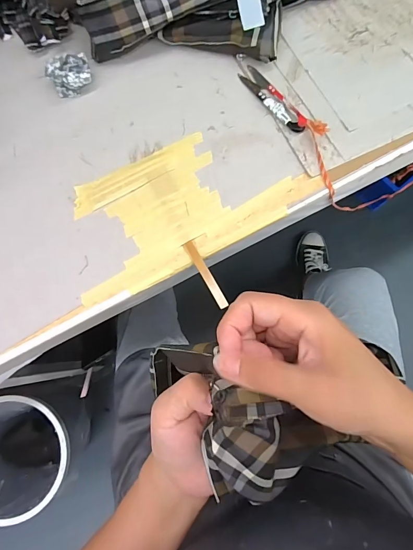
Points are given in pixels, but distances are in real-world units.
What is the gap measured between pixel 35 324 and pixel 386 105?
0.453 metres

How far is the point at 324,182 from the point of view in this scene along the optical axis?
375 mm

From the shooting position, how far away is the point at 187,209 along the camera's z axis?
373 mm

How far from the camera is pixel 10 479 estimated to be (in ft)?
2.795

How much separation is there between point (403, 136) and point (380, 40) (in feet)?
0.426

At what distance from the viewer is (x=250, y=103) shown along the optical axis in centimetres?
39.9

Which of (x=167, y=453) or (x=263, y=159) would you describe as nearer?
(x=167, y=453)

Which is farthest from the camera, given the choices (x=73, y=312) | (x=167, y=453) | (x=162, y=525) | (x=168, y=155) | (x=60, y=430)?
(x=60, y=430)

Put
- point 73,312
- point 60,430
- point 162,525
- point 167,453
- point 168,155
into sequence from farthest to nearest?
point 60,430 → point 168,155 → point 73,312 → point 162,525 → point 167,453

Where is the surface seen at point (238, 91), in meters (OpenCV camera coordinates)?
(0.037, -0.215, 0.404)

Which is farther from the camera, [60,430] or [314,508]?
[60,430]

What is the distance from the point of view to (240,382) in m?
0.193

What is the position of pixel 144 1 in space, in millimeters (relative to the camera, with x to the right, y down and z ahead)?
(-66, -292, 368)

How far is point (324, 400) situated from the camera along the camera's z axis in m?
0.185

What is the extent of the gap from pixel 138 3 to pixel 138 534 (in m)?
0.497

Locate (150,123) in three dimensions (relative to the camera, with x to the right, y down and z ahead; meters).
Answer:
(-0.064, -0.176, 0.400)

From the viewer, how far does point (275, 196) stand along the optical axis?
14.78 inches

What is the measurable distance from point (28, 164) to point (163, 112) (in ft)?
0.546

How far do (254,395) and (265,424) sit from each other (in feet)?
0.076

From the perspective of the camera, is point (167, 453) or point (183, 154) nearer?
point (167, 453)

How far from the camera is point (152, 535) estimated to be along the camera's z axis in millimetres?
253

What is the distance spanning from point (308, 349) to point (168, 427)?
10.1 cm

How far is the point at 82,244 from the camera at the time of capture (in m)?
0.370
